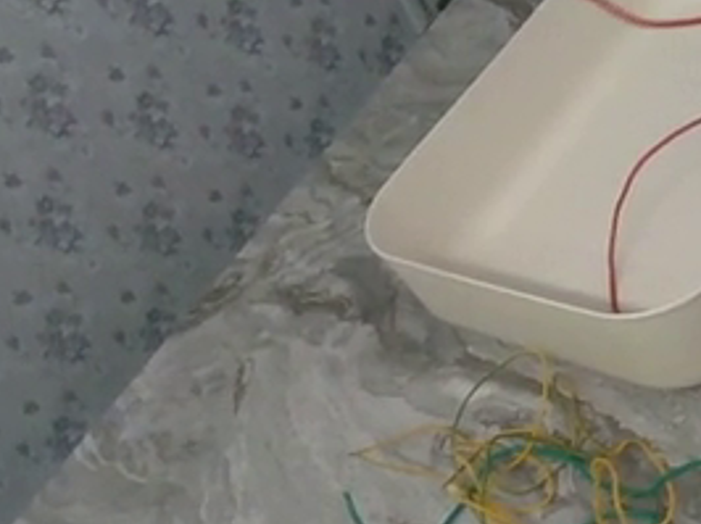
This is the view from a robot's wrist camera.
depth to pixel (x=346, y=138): 89.2 centimeters
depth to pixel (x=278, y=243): 83.0 centimeters
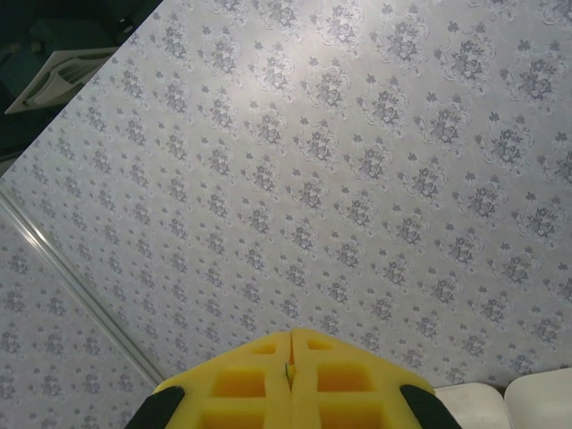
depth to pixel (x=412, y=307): 63.4 centimeters
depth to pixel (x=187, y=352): 88.9 centimeters
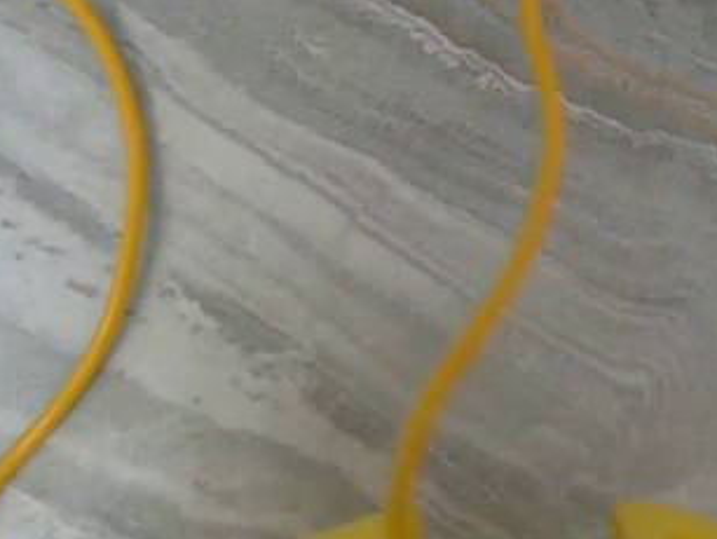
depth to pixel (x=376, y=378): 9.9 centimeters
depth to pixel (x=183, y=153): 9.9 centimeters
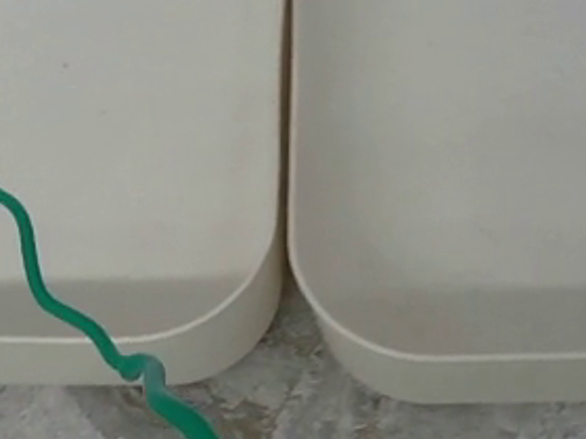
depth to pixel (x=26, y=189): 41.6 centimeters
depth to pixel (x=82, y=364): 31.9 centimeters
